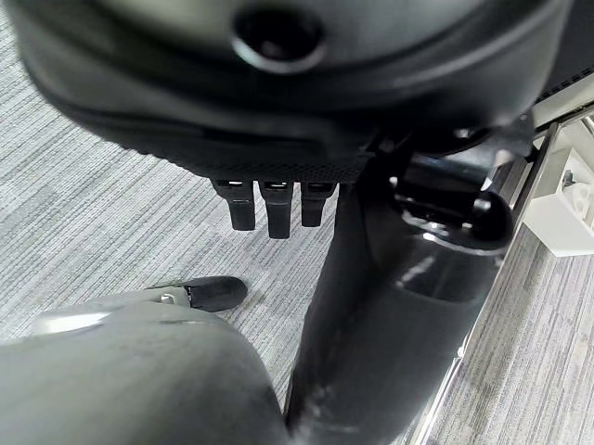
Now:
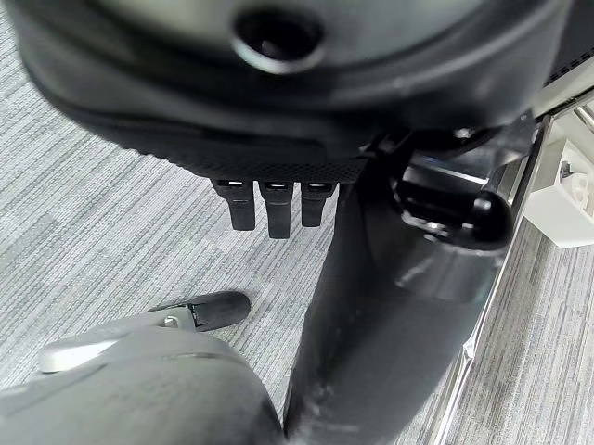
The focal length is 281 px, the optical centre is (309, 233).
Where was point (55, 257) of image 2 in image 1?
[53, 229]
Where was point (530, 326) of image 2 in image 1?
[520, 331]
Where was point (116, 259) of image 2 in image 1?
[114, 236]
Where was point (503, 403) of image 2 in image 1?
[488, 404]
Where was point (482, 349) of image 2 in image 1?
[471, 350]
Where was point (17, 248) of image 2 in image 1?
[15, 218]
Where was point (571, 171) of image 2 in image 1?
[573, 181]
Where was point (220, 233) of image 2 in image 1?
[220, 217]
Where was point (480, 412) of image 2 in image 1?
[464, 411]
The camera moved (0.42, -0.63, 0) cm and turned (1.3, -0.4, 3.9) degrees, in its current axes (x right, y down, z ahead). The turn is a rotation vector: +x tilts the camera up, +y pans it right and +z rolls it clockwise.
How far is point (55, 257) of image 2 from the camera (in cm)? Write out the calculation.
Match in image 1: (53, 229)
Lens distortion: small
With the camera's turn undone = (53, 229) rotated by (-1.3, 0.4, -3.9) degrees = (57, 253)
Disparity in y = 253 - 257 = -4 px, too small to triangulate
Depth by eye ≈ 51.9 cm
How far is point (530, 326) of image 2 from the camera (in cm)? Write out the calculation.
Match in image 1: (520, 331)
Lens distortion: small
With the camera's turn undone = (520, 331) rotated by (-1.3, 0.4, -3.9) degrees = (531, 324)
Disparity in y = 324 - 326 = -2 px, too small to triangulate
Depth by eye ≈ 80.6 cm
